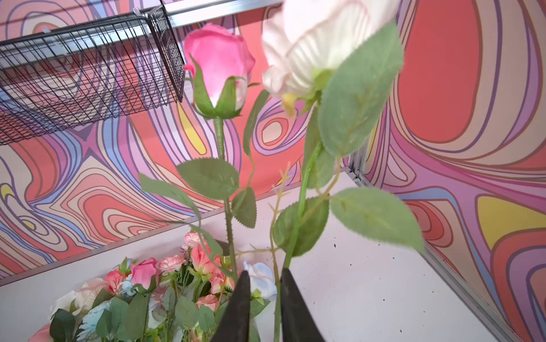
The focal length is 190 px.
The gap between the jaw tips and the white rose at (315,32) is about 4 in.
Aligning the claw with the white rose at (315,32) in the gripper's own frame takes 1 in right and 4 in up.
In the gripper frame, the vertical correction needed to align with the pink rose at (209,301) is 11 in down.
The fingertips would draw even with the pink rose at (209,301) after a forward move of 6 in.
